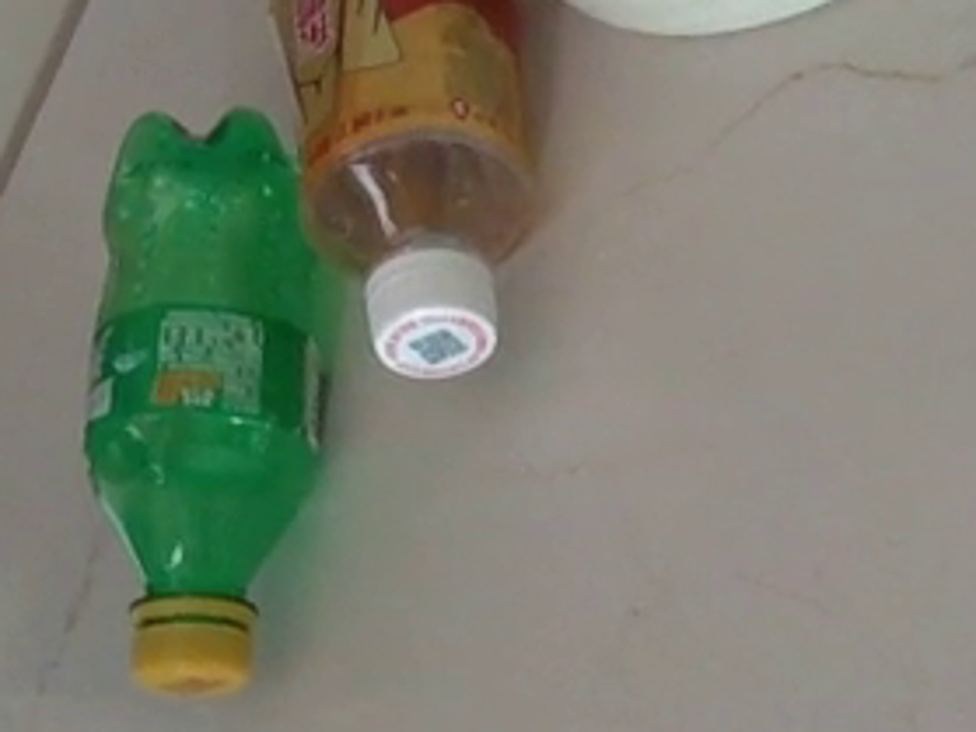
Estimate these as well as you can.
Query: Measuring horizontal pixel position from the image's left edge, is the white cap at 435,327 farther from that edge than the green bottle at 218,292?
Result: yes
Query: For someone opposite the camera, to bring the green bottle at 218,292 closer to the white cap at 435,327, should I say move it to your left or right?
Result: left
